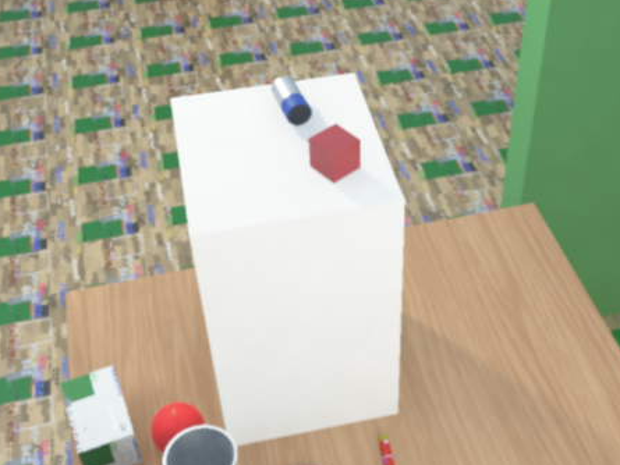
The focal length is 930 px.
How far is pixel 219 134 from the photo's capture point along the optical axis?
1.131 meters

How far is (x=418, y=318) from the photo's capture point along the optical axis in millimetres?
1438

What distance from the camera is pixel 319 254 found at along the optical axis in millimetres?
1064

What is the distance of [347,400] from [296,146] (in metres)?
0.374

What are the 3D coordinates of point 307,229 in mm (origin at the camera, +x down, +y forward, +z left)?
(-4, 1033, 3)

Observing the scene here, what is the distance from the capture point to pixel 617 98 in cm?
200.7

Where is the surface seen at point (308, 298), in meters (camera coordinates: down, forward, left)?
(0.079, 1.113, 0.001)

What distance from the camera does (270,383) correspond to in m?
1.211

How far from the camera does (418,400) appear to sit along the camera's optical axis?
1.328m

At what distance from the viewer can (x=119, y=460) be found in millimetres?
1259

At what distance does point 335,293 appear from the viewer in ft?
3.658

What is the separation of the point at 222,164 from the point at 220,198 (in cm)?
5.8

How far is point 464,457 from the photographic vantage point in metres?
1.258

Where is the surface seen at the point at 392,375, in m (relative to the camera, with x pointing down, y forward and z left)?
(0.192, 1.250, -0.111)
